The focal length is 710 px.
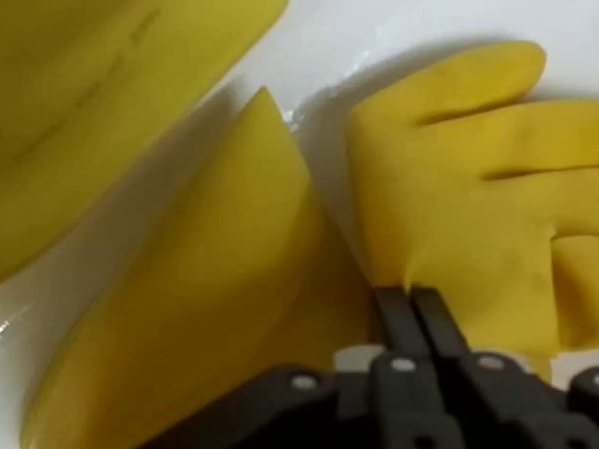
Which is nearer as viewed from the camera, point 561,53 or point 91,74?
point 91,74

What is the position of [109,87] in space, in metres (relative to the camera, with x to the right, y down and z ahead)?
(-0.039, -0.028, 0.147)

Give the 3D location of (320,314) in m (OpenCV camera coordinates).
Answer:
(0.006, 0.026, 0.205)

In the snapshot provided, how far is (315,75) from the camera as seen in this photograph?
0.788 feet

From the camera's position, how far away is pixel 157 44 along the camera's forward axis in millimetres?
152

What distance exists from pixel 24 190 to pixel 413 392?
0.286 ft

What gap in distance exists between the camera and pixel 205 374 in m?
0.197

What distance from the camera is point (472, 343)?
18.1cm

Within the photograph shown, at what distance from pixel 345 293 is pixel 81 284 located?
8.4 cm

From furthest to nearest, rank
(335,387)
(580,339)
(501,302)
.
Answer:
(580,339) > (501,302) > (335,387)

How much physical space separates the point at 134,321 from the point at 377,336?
0.257 feet

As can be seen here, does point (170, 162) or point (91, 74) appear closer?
point (91, 74)

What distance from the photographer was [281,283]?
0.203 meters

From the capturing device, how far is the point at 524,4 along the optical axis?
25.7 cm

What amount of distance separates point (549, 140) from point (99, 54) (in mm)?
152

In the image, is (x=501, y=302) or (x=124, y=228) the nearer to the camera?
(x=501, y=302)

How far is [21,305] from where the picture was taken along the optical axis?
220mm

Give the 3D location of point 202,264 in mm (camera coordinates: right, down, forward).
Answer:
(-27, 11, 199)

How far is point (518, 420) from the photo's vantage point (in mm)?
103

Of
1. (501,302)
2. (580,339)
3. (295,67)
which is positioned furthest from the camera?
(295,67)

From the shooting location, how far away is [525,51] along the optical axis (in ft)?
0.776

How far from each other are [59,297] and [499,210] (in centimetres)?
13.7

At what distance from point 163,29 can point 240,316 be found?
8.4 centimetres
